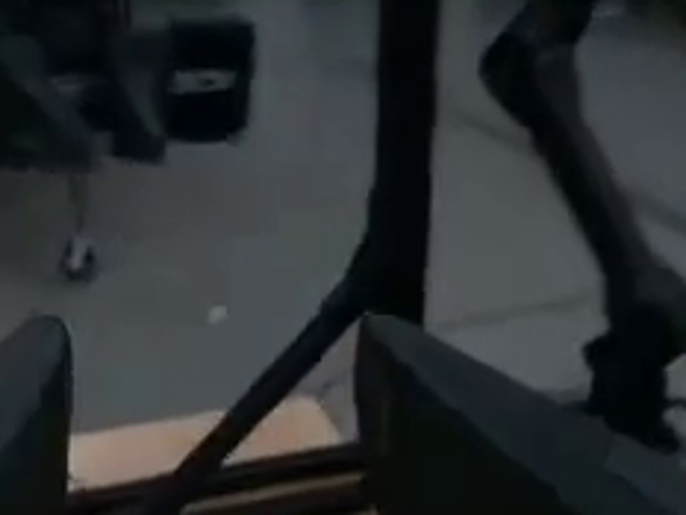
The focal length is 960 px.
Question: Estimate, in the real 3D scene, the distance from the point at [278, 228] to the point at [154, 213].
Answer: ~44cm.

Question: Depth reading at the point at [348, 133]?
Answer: ~390cm.

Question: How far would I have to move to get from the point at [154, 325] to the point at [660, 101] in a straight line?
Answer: ~251cm.

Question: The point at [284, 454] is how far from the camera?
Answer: ~91cm.

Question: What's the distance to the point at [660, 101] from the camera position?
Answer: ~414cm.

